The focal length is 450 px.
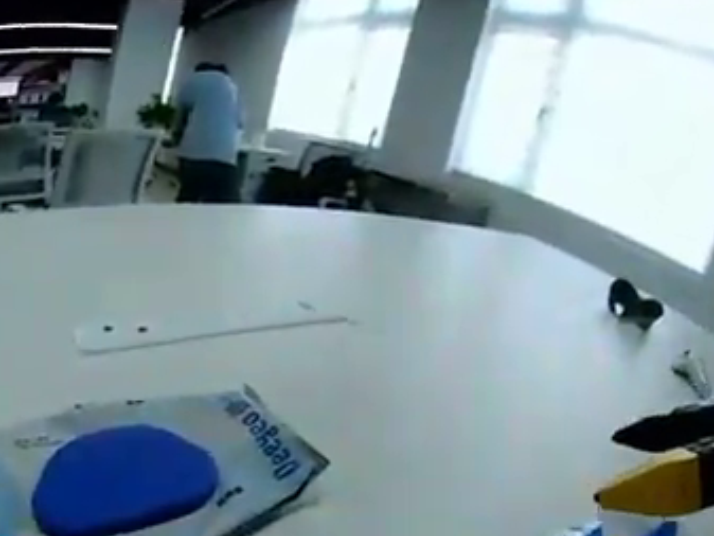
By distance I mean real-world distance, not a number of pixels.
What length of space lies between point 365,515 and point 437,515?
0.161ft

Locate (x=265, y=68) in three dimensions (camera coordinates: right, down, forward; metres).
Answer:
(-0.948, -2.241, 4.549)

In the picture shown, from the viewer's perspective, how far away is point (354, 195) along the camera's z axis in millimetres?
2942

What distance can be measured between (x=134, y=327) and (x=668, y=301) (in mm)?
2385

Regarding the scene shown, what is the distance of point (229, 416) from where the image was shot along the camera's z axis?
273mm

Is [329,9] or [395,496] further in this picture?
[329,9]

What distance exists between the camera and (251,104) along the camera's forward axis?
186.67 inches

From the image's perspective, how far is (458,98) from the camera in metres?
2.862

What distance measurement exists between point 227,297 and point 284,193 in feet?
7.611

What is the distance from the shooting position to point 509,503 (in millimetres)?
271

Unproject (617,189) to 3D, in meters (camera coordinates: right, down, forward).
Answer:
(1.421, -0.501, 2.162)

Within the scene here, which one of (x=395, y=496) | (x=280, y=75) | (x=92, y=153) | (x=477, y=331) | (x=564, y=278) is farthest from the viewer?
(x=280, y=75)

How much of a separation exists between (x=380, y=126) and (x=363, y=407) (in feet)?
11.128

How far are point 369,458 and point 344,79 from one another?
3924 mm

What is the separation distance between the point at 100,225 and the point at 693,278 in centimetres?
243.8

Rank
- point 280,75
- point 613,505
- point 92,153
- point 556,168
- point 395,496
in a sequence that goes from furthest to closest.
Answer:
1. point 280,75
2. point 556,168
3. point 92,153
4. point 395,496
5. point 613,505

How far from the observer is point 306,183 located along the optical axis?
2691mm

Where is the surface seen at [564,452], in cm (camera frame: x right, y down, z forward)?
(19.0, 15.6, 34.8)

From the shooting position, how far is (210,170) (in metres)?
2.807

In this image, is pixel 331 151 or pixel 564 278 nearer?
pixel 564 278

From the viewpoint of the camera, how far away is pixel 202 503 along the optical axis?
20.4cm

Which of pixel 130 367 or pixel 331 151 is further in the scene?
pixel 331 151

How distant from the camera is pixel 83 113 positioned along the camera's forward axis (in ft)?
14.880
